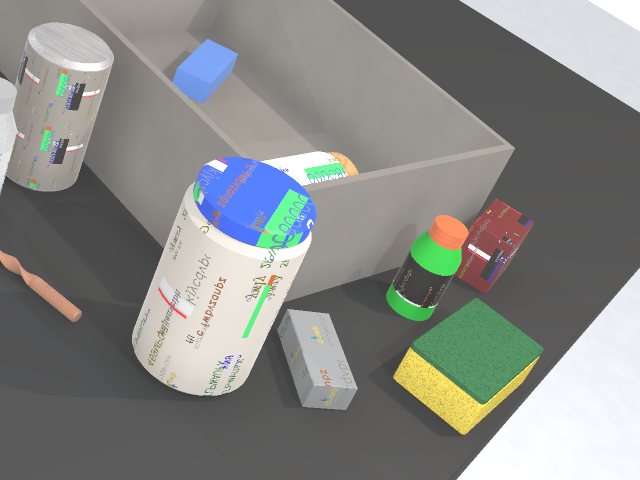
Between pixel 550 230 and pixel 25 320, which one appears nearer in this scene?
pixel 25 320

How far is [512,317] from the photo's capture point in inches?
39.38

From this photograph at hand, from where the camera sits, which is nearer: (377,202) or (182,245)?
(182,245)

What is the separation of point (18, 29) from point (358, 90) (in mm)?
333

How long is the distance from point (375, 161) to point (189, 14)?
27.3 cm

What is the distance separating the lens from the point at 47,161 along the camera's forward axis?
0.863 m

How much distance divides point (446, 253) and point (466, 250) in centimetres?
10.4

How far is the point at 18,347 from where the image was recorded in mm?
739

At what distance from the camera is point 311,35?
1.132m

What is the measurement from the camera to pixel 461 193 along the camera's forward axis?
982 mm

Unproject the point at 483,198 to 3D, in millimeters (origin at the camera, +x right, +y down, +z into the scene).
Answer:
(152, -39, 1022)

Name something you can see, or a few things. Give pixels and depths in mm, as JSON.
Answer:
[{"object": "sponge", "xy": [467, 364], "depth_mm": 846}, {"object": "box", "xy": [316, 360], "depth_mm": 807}]

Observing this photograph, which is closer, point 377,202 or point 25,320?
point 25,320

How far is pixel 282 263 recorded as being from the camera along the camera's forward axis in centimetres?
70.4

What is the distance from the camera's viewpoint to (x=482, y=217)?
100.3 cm

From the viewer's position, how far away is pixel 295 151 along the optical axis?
1.085 m

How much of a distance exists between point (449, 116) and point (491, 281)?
16.0 cm

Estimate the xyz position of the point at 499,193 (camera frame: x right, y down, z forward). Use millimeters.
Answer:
(193, -50, 1186)
